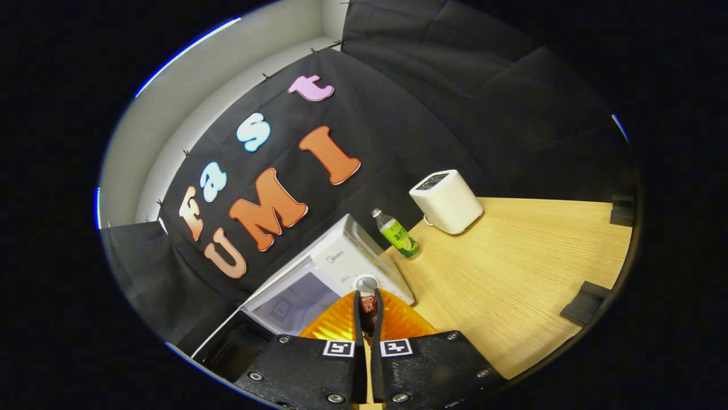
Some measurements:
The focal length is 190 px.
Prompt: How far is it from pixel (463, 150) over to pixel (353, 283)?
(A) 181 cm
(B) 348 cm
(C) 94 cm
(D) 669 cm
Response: C

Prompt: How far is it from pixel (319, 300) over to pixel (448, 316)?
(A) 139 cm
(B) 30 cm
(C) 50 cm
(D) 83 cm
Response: C

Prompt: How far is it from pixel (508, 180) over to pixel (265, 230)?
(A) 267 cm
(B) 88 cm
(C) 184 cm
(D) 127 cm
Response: D

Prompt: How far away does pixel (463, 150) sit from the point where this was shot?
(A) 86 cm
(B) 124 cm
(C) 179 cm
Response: A

